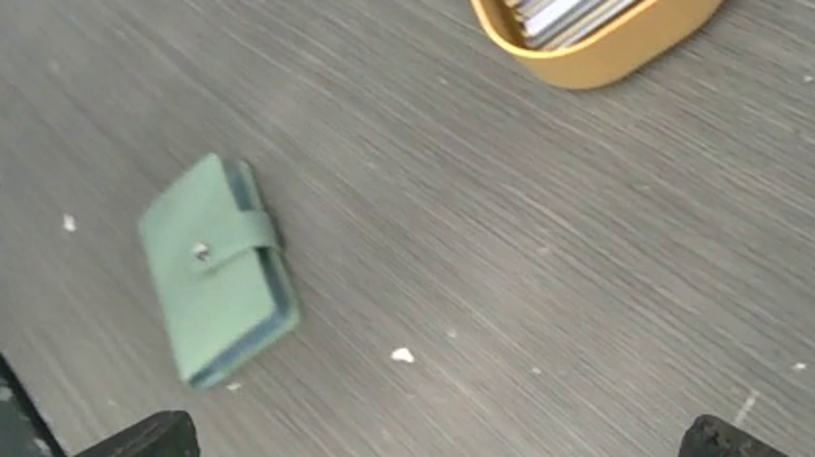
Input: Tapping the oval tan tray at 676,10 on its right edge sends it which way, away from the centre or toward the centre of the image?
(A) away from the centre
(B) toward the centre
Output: B
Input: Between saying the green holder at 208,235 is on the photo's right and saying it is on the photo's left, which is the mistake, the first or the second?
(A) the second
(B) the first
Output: B
